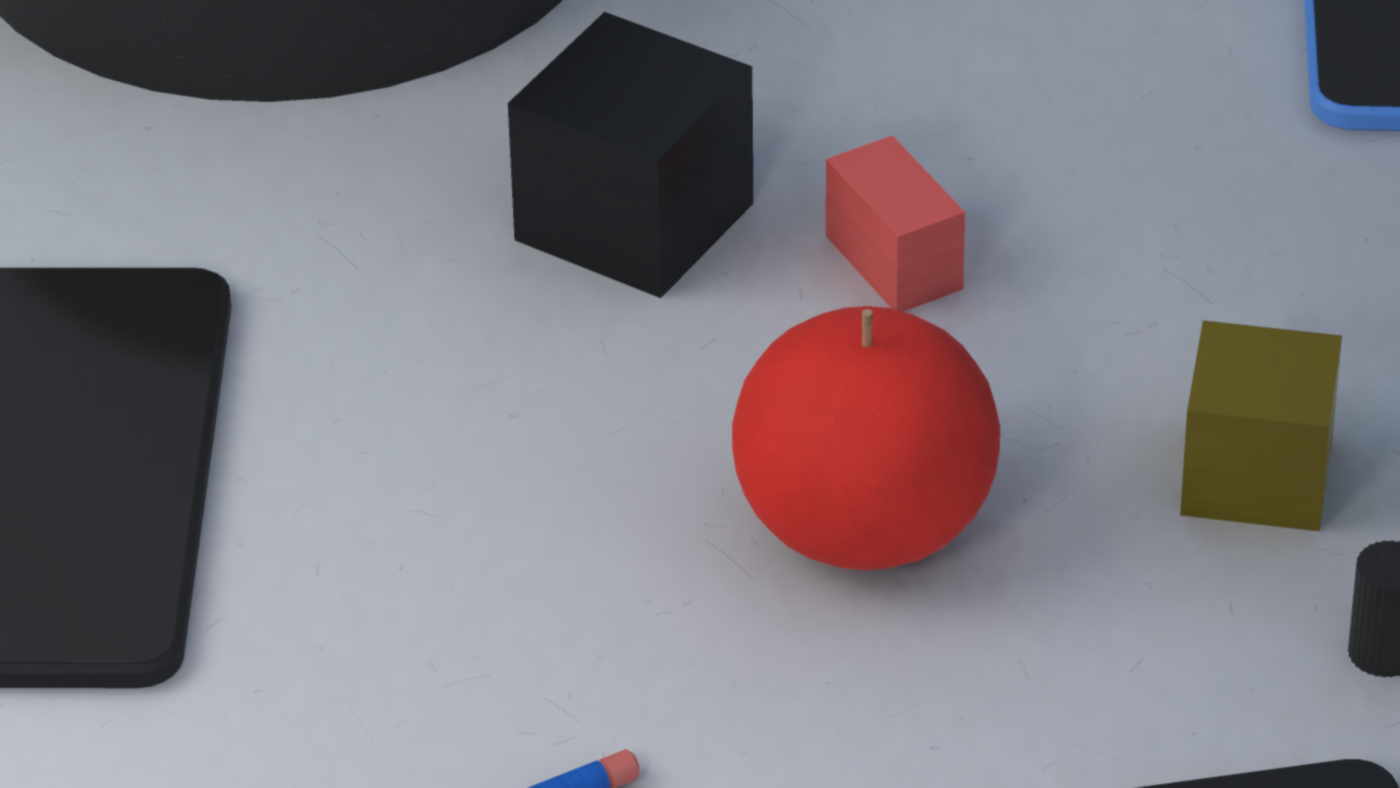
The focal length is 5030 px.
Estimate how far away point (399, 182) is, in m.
1.38
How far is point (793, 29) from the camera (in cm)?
143.1
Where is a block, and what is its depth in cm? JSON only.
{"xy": [1260, 425], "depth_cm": 125.0}
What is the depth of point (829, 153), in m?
1.39
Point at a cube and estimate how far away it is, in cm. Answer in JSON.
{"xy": [632, 153], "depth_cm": 131.5}
